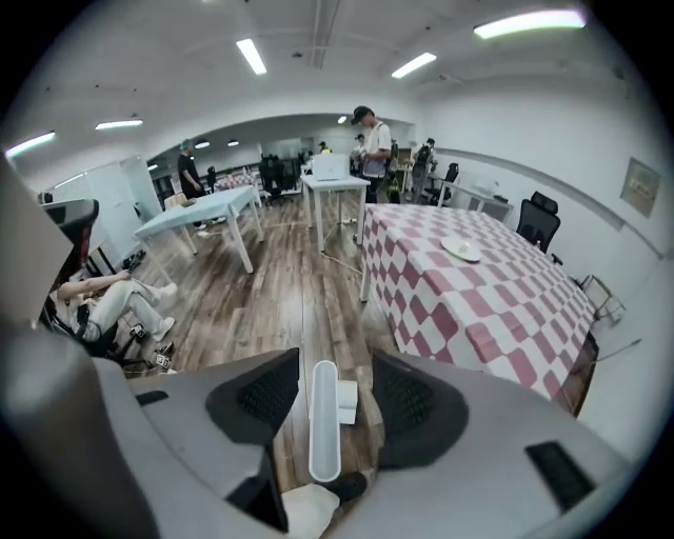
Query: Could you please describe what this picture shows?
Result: A fisheye view past a gripper's black fingers shows a room with several people, a table with a red-and-white checkered cover and a white plate on it, other tables, and office chairs.
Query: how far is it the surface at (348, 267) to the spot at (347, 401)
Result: 117 centimeters or so.
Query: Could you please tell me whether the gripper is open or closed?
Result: The gripper is open, with a gap between its two black fingers.
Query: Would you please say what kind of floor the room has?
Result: The room has a brown, wood-look plank floor.
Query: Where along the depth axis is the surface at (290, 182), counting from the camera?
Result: The camera is 395 centimeters from the surface at (290, 182).
